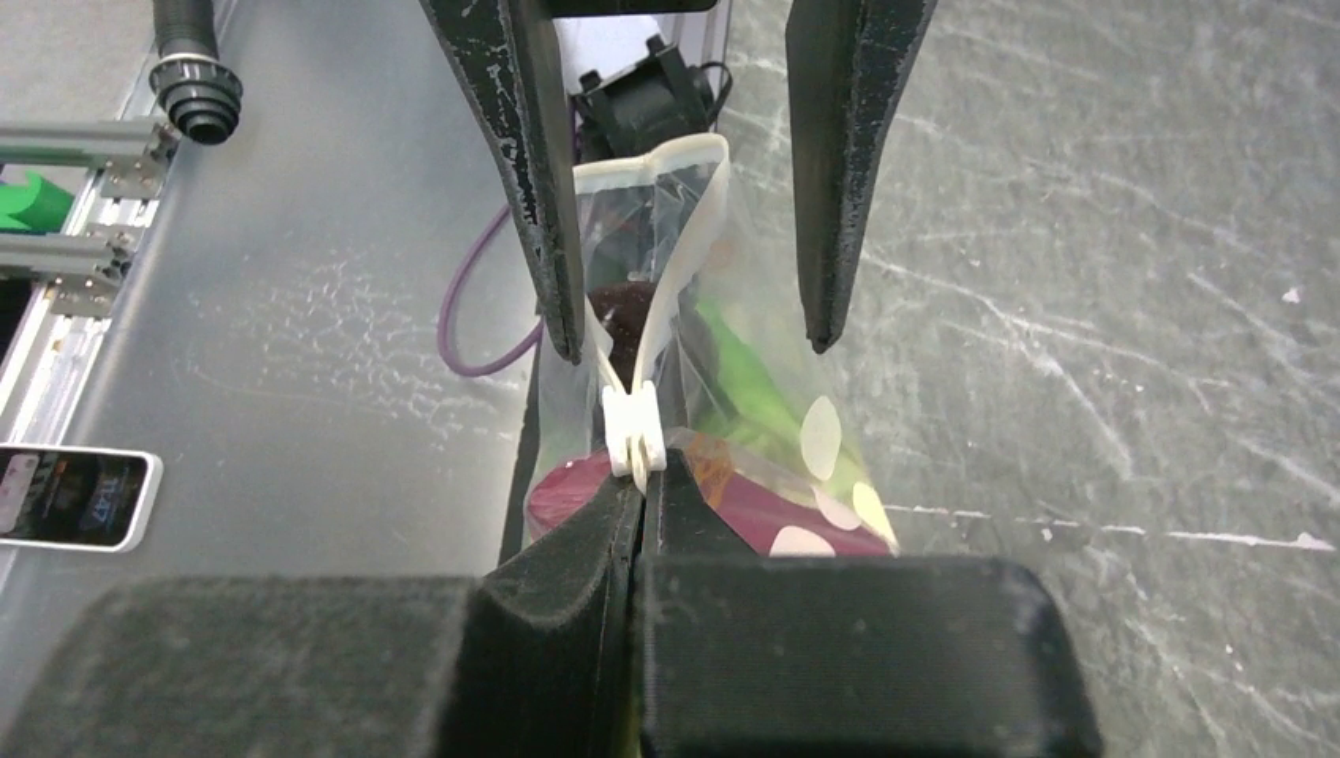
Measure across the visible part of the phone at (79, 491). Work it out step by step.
Physical span ≈ 8.0 cm
Edges: (76, 550), (82, 447)
Span in pixels = √((82 − 76)² + (550 − 447)²) = 103 px
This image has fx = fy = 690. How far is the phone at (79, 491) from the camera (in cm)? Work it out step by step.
Depth = focal length × physical span / span in pixels = 690 × 8.0 / 103 = 53.6 cm
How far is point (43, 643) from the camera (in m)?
0.504
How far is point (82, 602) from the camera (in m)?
0.511
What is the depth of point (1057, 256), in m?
0.522
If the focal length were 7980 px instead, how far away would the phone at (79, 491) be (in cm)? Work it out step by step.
Depth = focal length × physical span / span in pixels = 7980 × 8.0 / 103 = 619.8 cm
